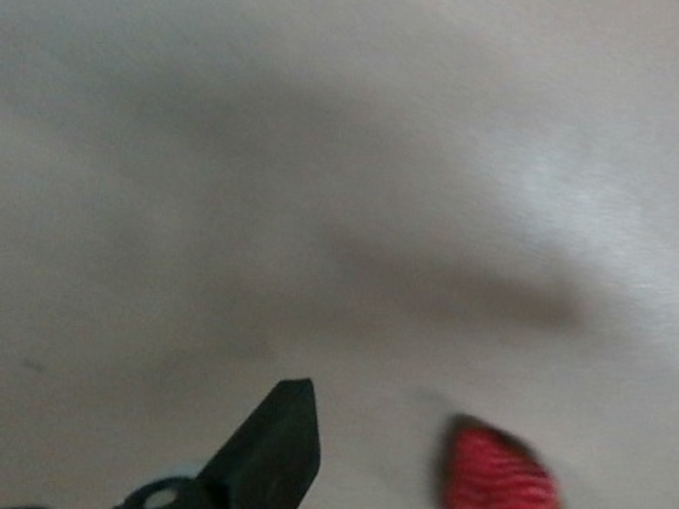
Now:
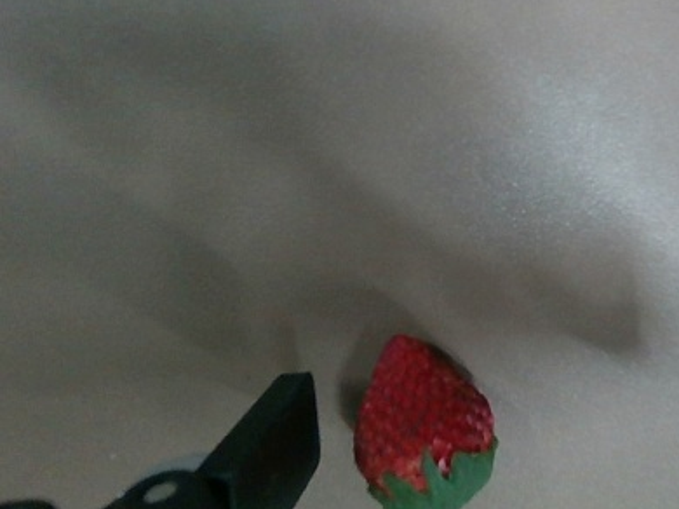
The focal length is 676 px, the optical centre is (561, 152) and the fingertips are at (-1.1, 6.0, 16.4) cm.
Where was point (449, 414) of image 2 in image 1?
[520, 489]
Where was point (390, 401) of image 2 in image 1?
[471, 487]
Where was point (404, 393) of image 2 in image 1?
[481, 478]
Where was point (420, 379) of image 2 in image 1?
[493, 465]
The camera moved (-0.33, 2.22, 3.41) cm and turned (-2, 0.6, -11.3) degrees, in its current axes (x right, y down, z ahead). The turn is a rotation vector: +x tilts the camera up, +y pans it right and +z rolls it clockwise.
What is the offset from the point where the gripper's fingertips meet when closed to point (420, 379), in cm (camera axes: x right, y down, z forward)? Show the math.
Same point in image 1: (493, 465)
Lens distortion: small
Corrected for the turn = (493, 465) rotated by (2, -0.6, 11.3) degrees = (430, 418)
Disparity in y = 418 - 379 = 39 px
Pixels from centre = 418 - 152 = 266 px
Depth = (focal length * move down - pixels from centre * move ahead) / disparity = (676 * 2.22 - 266 * 3.41) / 39 = (1500.72 - 907.06) / 39 = 593.66 / 39 = 15.2 cm
Right of the camera = (x - centre x) * depth / focal length = (420 - 561) * 15.2 / 676 = -3.2 cm
Down from the camera = (y - centre y) * depth / focal length = (379 - 152) * 15.2 / 676 = 5.1 cm
Offset = (right, down, depth) - fingertips = (-3.2, 5.1, 15.2) - (-1.1, 6.0, 16.4) = (-2.1, -0.9, -1.2) cm
Between the fingers? maybe
